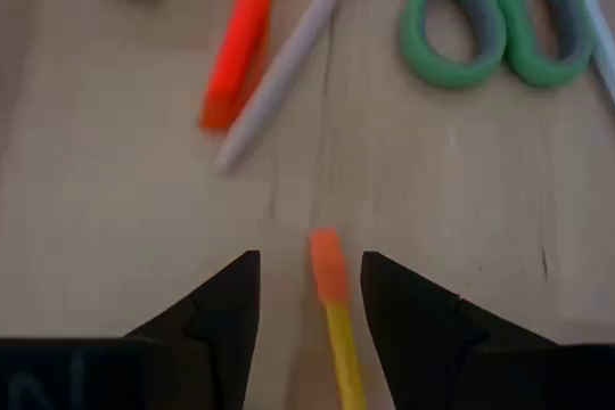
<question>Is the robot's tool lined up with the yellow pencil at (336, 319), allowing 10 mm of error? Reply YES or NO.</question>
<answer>NO.</answer>
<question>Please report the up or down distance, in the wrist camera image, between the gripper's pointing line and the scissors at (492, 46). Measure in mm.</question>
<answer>66 up</answer>
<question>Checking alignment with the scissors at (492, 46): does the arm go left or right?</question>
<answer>right</answer>
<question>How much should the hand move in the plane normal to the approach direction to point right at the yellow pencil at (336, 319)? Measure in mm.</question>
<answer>7 right, 21 down</answer>
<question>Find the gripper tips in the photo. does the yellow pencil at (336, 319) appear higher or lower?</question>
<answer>Lower.</answer>
